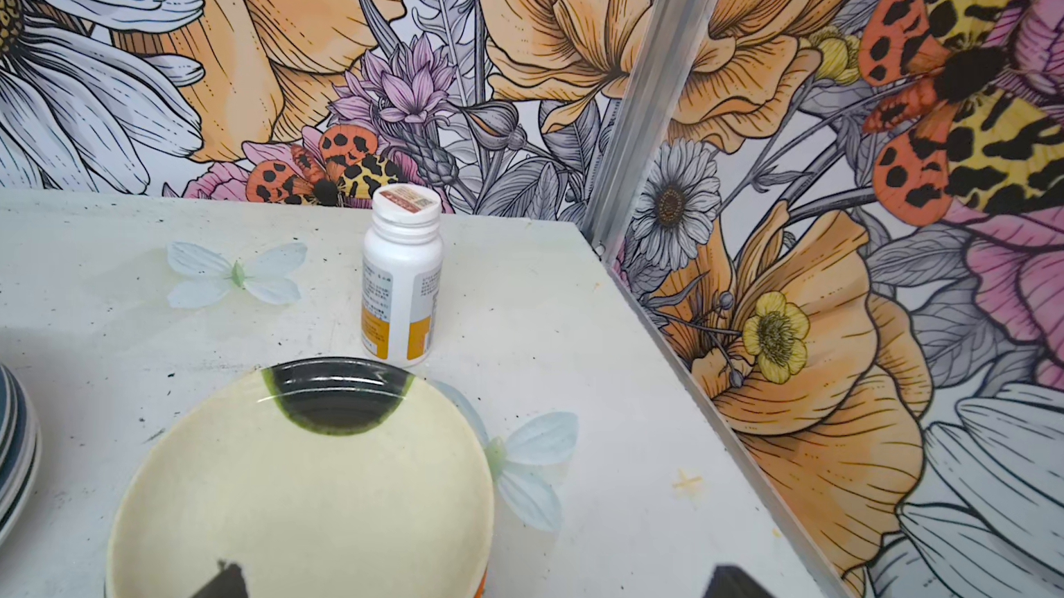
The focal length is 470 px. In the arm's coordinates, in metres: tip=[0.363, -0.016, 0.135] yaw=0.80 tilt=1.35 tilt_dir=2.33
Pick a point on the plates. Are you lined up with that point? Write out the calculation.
Plates: pixel (294, 499)
Where the gripper would land if lowered straight down: below the image
Gap right in the image ≈ -0.065 m
Gap up in the image ≈ 0.077 m
Image right, in the arm's axes = (cos(yaw), sin(yaw)) = (cos(0.80), sin(0.80)) = (0.697, 0.717)
Image up, in the arm's axes = (-sin(yaw), cos(yaw)) = (-0.717, 0.697)
Move = gap right · image right + gap up · image up = -0.065 · (0.697, 0.717) + 0.077 · (-0.717, 0.697) = (-0.101, 0.007) m
Goal = tip + move = (0.363, -0.016) + (-0.101, 0.007) = (0.262, -0.009) m
Length of the move = √((-0.101)² + 0.007²) = 0.101 m
Lined up (within 0.02 m)? 0.101 ≥ 0.02, so no
